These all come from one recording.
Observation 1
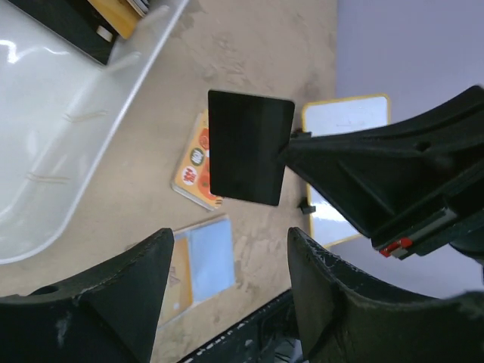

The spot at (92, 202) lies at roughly 26 cm from the camera.
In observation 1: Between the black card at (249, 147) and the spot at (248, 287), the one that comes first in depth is the black card at (249, 147).
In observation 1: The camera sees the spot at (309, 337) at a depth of 10 cm.
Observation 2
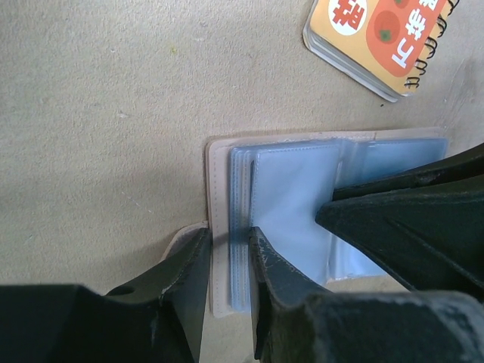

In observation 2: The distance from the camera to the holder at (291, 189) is 16 cm.
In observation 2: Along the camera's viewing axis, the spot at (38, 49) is 10 cm out.
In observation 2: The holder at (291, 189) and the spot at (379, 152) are 6 cm apart.
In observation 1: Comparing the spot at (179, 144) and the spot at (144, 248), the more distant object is the spot at (179, 144).
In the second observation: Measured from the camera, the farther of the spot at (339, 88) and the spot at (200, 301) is the spot at (339, 88).
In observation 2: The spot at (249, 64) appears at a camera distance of 14 cm.
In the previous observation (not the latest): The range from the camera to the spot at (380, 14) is 72 cm.
